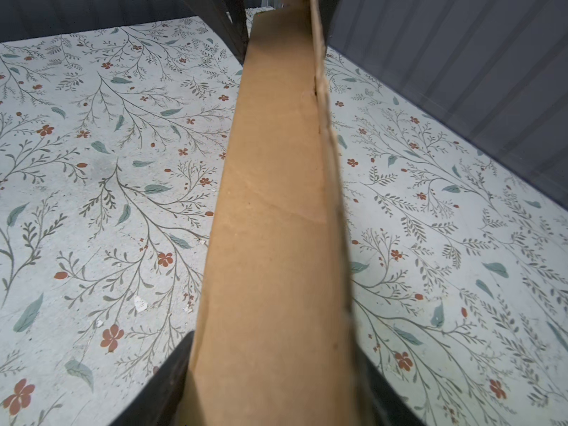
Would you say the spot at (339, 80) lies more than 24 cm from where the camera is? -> Yes
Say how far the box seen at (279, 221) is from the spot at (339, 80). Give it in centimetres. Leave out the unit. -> 49.5
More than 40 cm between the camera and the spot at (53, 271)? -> No
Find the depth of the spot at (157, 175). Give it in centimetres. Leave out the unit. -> 29.2
